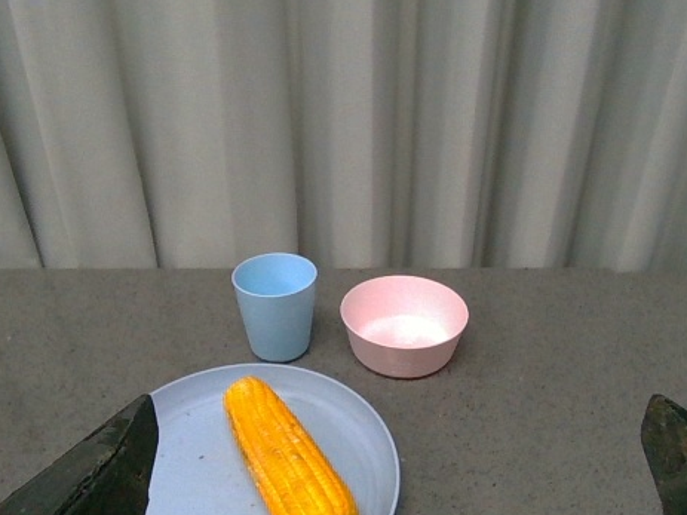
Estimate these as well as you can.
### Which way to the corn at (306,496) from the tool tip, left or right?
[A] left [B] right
[A]

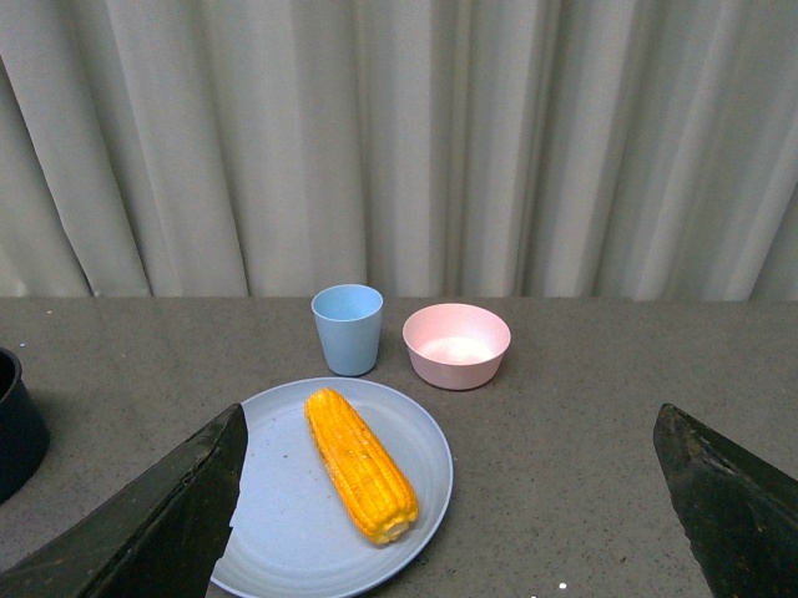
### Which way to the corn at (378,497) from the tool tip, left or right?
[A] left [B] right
[A]

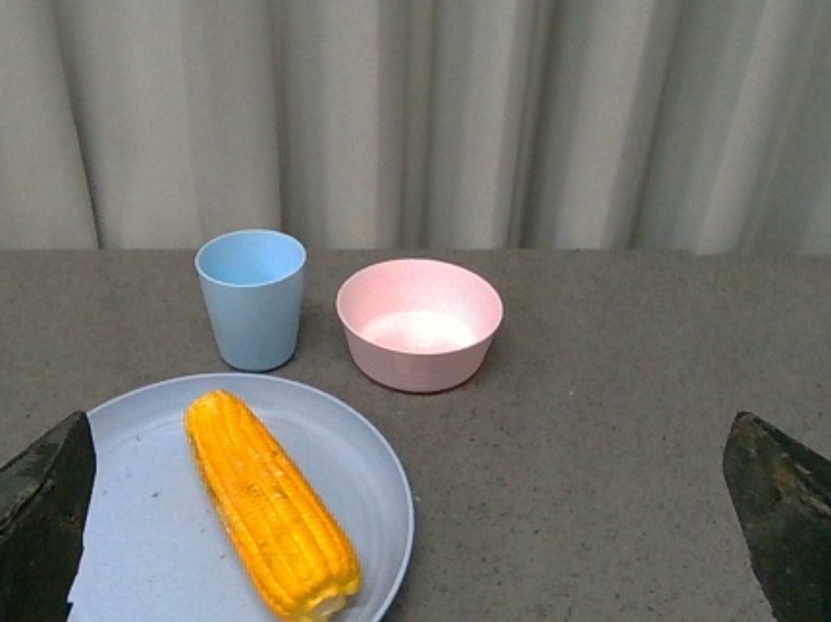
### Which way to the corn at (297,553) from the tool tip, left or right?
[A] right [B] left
[B]

